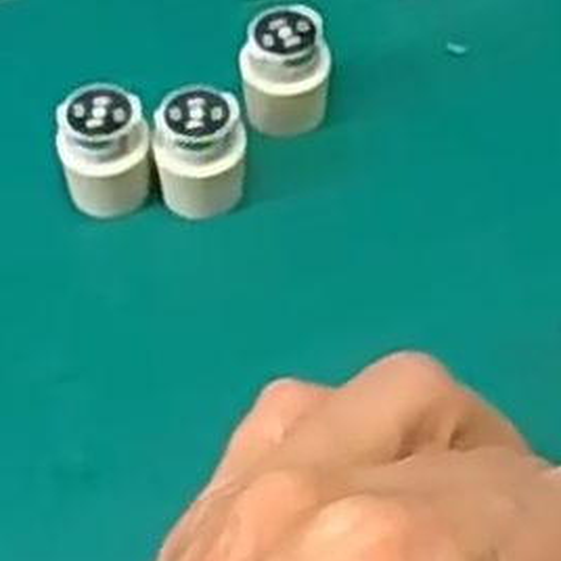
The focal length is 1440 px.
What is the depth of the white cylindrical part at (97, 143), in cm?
34.1
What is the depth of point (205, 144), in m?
0.330
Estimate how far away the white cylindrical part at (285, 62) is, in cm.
35.0
